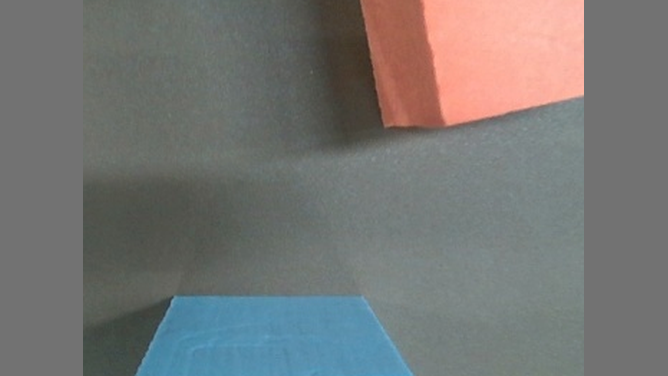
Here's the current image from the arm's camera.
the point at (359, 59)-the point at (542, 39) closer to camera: the point at (542, 39)
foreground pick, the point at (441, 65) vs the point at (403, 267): the point at (441, 65)
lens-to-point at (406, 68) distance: 13.3cm
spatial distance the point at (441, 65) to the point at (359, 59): 5.8cm
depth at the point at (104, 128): 16.3cm
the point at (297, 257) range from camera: 17.4cm
